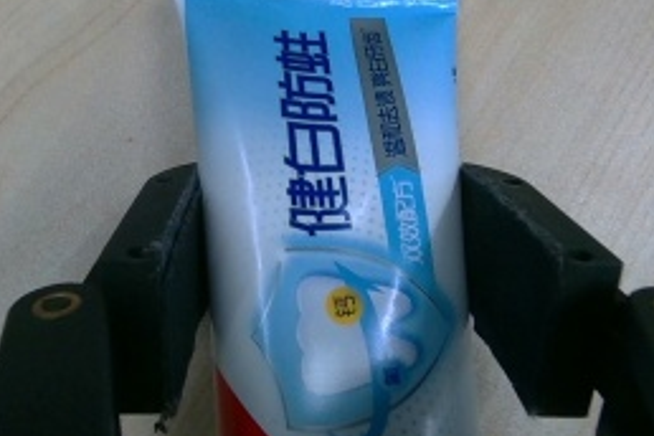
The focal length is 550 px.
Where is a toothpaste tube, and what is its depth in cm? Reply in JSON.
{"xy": [323, 39], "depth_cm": 9.0}
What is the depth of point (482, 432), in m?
0.104
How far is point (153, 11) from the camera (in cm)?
12.1
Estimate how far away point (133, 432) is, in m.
0.104
